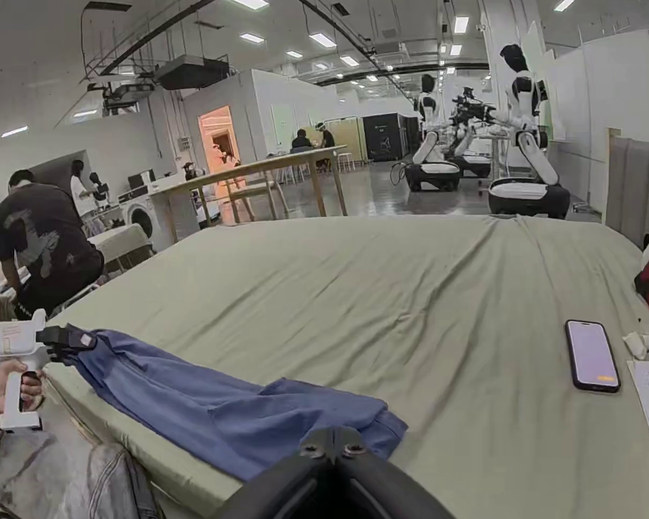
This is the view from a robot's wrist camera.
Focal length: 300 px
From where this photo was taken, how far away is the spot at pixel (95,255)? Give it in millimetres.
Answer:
About 1387 mm
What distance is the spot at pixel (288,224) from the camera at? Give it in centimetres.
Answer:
About 136.7 cm
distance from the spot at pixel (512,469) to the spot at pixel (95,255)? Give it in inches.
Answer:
About 74.9 in
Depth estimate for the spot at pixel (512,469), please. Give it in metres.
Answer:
About 0.227 m
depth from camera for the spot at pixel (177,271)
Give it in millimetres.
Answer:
About 1039 mm
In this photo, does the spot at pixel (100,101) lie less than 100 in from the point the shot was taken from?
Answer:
No
